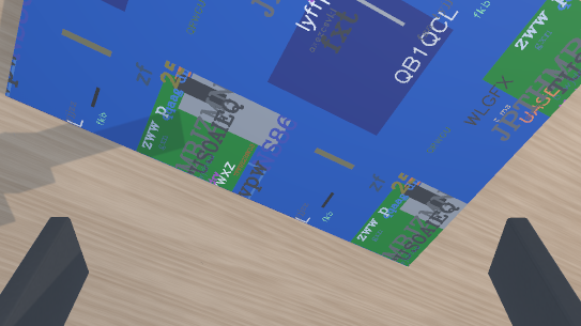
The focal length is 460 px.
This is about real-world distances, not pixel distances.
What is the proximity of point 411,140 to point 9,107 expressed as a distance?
20.5 cm

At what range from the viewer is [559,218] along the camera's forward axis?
0.264 m

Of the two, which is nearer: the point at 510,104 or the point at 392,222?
the point at 510,104

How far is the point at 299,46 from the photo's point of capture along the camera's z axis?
0.628ft

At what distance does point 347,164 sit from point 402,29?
6.9cm

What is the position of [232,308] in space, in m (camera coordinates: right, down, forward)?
(-0.040, 0.100, 0.316)

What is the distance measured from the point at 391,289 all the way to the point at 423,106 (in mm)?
144

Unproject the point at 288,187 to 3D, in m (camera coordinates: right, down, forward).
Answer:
(-0.001, 0.012, 0.232)

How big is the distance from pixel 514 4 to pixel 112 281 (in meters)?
0.280

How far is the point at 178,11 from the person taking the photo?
0.185 meters

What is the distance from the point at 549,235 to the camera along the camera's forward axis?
271 millimetres

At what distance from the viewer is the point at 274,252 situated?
0.286 meters

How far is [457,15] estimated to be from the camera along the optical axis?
18.2 cm

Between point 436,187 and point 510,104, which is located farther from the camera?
point 436,187

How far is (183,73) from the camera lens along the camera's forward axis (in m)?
0.200

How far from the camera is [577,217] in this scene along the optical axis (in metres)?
0.263
